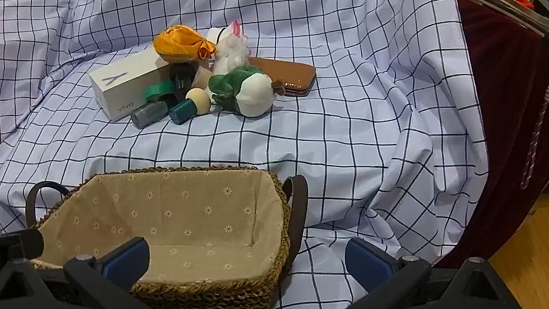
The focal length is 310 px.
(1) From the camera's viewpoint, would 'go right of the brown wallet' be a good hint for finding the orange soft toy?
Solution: no
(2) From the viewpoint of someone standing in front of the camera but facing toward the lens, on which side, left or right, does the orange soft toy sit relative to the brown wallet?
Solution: right
